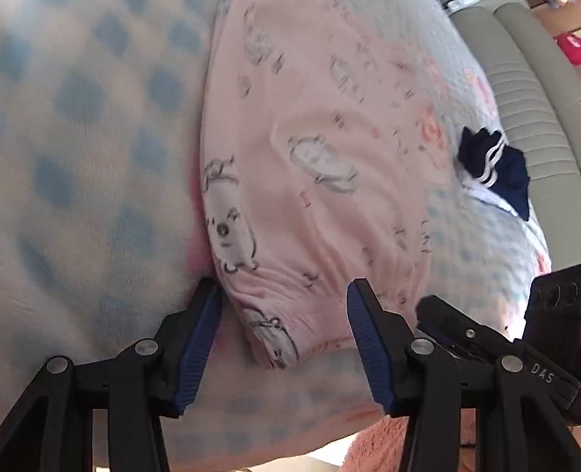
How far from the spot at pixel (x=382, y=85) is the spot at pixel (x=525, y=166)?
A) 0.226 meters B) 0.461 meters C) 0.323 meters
B) 0.461 meters
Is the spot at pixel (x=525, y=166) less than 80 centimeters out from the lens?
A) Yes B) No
A) Yes
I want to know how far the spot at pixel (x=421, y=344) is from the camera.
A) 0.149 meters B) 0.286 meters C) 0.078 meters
C) 0.078 meters
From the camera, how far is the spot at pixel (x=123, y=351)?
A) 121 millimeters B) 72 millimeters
B) 72 millimeters
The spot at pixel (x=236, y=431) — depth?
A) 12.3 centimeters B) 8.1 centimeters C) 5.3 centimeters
A) 12.3 centimeters
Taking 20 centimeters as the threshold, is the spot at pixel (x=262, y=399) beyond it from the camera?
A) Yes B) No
B) No
